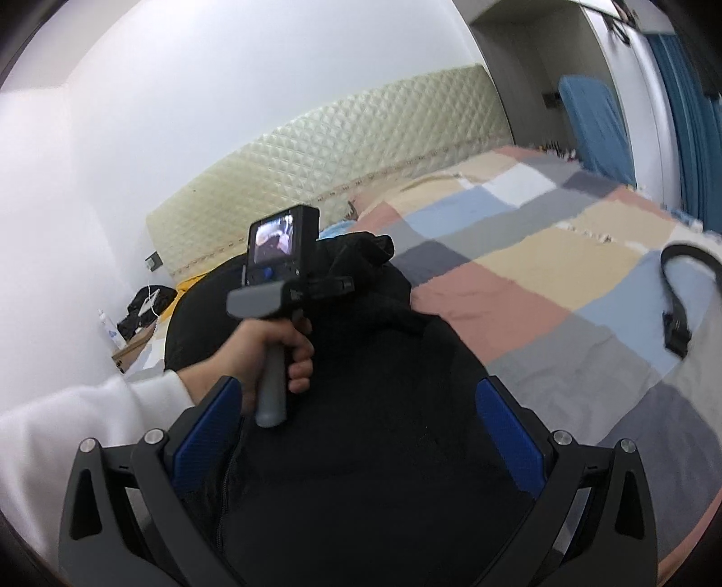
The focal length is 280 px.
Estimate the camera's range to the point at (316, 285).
0.262 m.
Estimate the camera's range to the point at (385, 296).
0.389 m.
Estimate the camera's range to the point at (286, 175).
1.021 m.
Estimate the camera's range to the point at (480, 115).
0.900 m.
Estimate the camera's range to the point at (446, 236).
0.627 m.
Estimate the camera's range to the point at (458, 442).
0.187 m.
